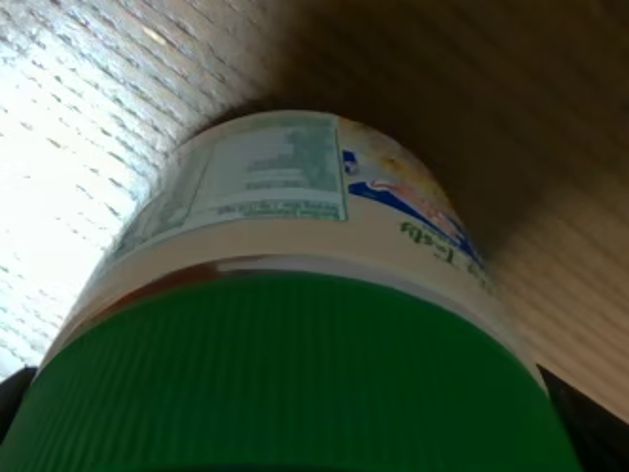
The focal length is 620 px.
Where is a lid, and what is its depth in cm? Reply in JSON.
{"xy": [269, 380], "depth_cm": 5.8}
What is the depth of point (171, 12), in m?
0.112
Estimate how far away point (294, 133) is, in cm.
10.9
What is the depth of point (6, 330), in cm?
14.3
